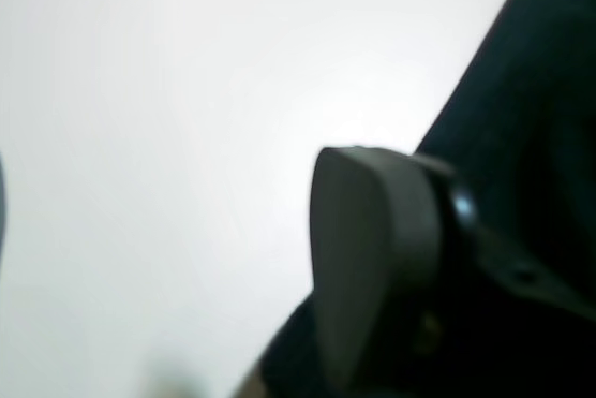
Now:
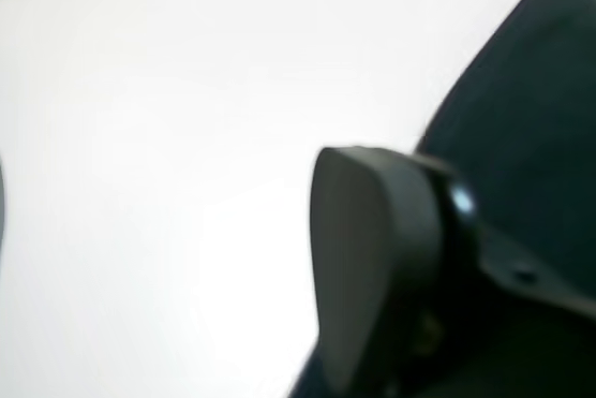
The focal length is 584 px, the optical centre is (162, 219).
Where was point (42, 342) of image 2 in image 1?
[187, 75]
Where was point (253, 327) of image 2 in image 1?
[404, 59]
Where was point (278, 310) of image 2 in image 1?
[430, 43]
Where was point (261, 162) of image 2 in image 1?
out of view
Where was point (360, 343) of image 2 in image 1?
on the gripper
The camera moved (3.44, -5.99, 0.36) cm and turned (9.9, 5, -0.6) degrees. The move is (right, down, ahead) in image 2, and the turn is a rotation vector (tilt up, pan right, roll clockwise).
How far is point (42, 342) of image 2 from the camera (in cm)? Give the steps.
In image 1: (187, 75)
Lens distortion: small
Corrected for the turn = (187, 75) rotated by (-9.9, -5, 0.6) degrees = (137, 179)
Parallax in y = 179 - 342 = -163 px
Pixels from centre = 179 - 219 = -40 px
Depth = (focal length * move down - pixels from centre * move ahead) / parallax = (584 * (-5.99) - (-40) * 0.36) / (-163) = (-3498.16 - (-14.4)) / (-163) = -3483.76 / (-163) = 21.4 cm
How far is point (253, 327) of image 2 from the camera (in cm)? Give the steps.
In image 1: (404, 59)
Lens distortion: small
Corrected for the turn = (404, 59) rotated by (-9.9, -5, 0.6) degrees = (341, 169)
Parallax in y = 169 - 327 = -158 px
Pixels from centre = 169 - 219 = -50 px
Depth = (focal length * move down - pixels from centre * move ahead) / parallax = (584 * (-5.99) - (-50) * 0.36) / (-158) = (-3498.16 - (-18)) / (-158) = -3480.16 / (-158) = 22.0 cm
